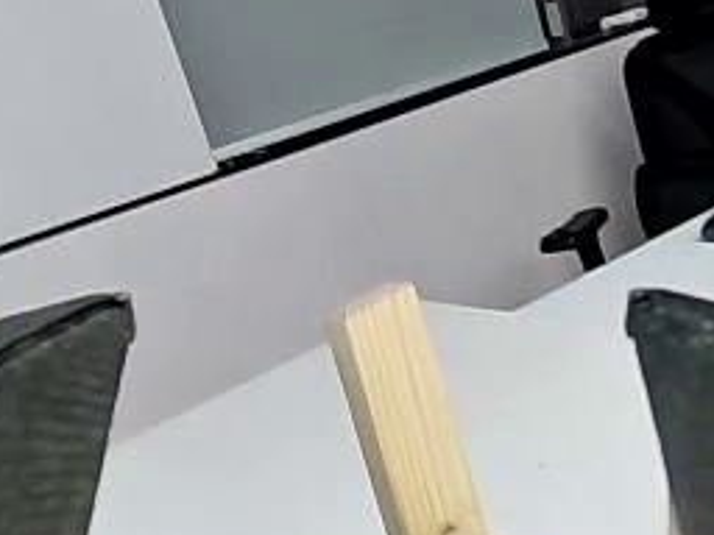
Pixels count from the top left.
Q: point 369,402 further than 60 centimeters from cam
Yes or no?
A: no
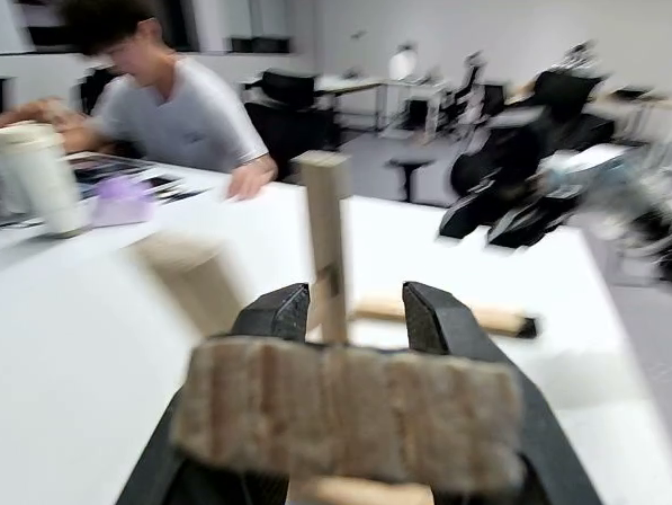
Q: point 116,116 further than 160 centimeters from cam
Yes or no?
A: no
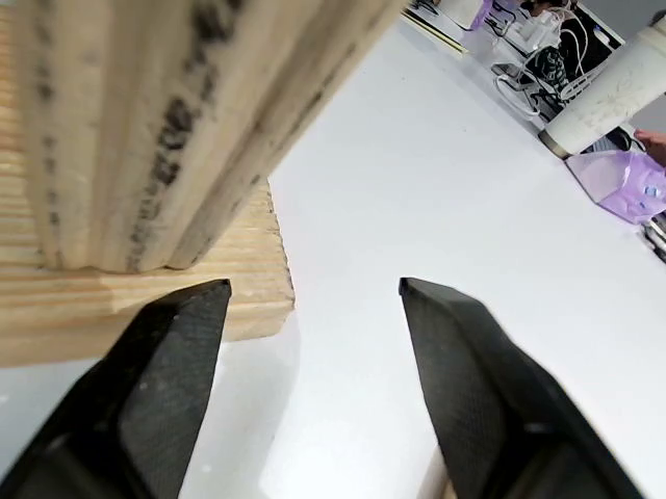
Q: point 542,111 further than 30 centimeters from cam
Yes or no?
A: yes
